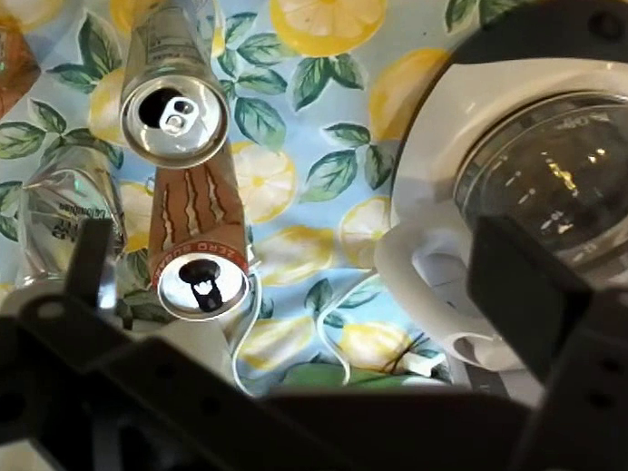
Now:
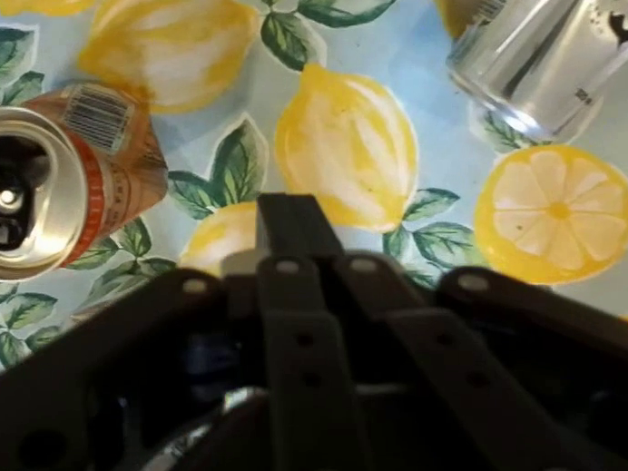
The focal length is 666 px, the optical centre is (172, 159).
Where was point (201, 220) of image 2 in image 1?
[91, 92]
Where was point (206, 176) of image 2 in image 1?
[80, 62]
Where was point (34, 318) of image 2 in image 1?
[12, 199]
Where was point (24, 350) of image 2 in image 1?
[16, 223]
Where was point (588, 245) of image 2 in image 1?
[360, 15]
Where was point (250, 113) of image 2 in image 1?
[89, 8]
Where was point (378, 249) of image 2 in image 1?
[218, 70]
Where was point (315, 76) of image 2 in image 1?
out of view
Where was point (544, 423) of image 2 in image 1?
on the gripper
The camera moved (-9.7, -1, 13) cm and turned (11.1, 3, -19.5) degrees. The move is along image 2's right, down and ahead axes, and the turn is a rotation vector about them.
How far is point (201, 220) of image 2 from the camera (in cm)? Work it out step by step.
Same point in image 1: (91, 92)
Lens distortion: small
With the camera's turn undone = (91, 92) rotated by (-11.1, -3, 19.5) degrees = (62, 190)
Disparity in x = 62 - 201 = -139 px
Pixels from centre = 62 - 172 = -110 px
Depth = (focal length * move right - pixels from centre * move ahead) / disparity = (666 * (-9.7) - (-110) * 13) / (-139) = (-6460.2 - (-1430)) / (-139) = -5030.2 / (-139) = 36.2 cm
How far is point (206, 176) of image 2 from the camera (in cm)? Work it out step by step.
Same point in image 1: (80, 62)
Lens distortion: small
With the camera's turn undone = (80, 62) rotated by (-11.1, -3, 19.5) degrees = (62, 158)
Disparity in x = 62 - 206 = -144 px
Pixels from centre = 62 - 172 = -110 px
Depth = (focal length * move right - pixels from centre * move ahead) / disparity = (666 * (-9.7) - (-110) * 13) / (-144) = (-6460.2 - (-1430)) / (-144) = -5030.2 / (-144) = 34.9 cm
